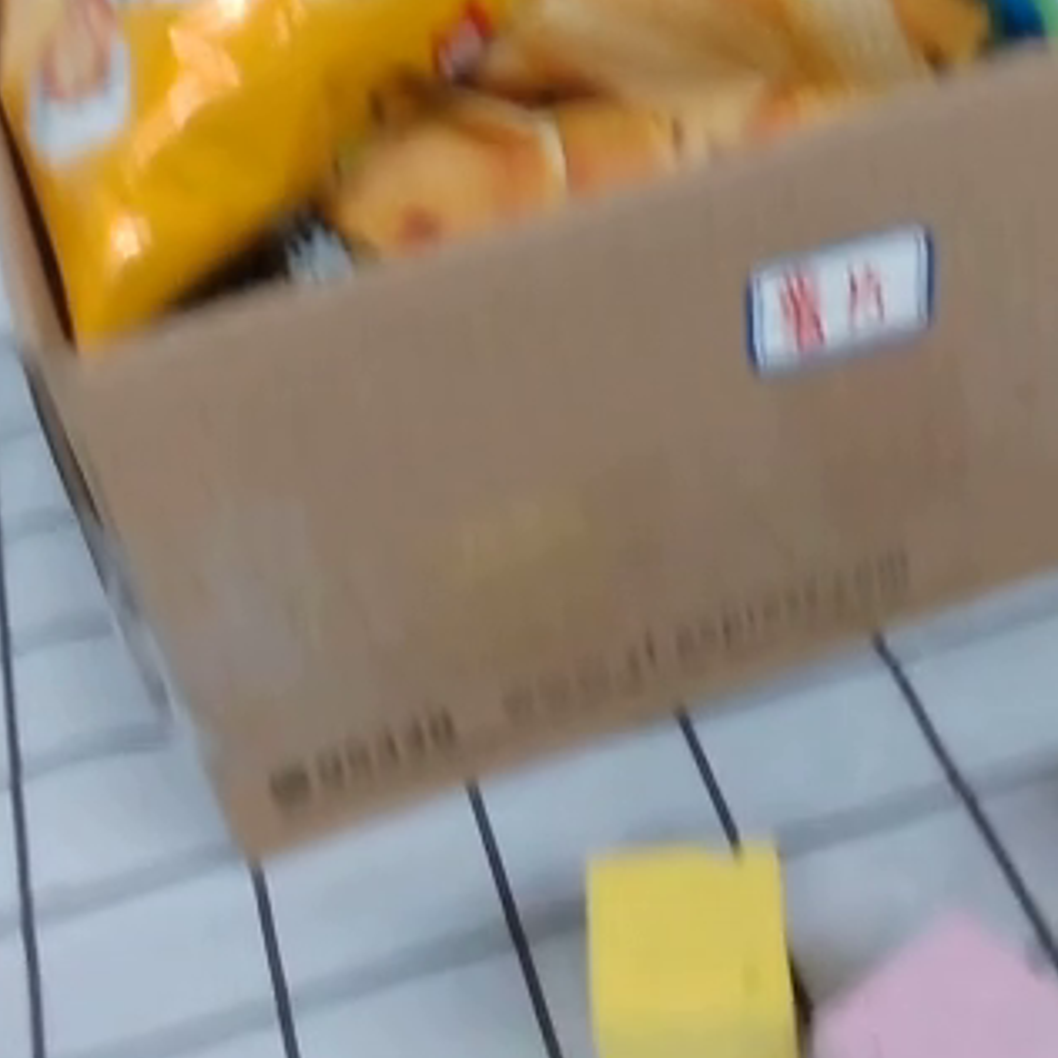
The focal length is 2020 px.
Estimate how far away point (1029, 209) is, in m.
0.386
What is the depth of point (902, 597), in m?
0.455
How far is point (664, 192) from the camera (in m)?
0.350
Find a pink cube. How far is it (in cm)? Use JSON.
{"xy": [949, 1026], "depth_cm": 34.9}
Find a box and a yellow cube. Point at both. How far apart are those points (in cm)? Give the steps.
Box: pixel (467, 507), depth ~ 38.3 cm
Yellow cube: pixel (691, 955), depth ~ 36.7 cm
Gap in the image plane ~ 9.0 cm
Depth gap = 38.3 - 36.7 = 1.6 cm
Total distance = sqrt(gap in the image plane**2 + depth gap**2) = sqrt(9.0**2 + 1.6**2) = 9.1 cm
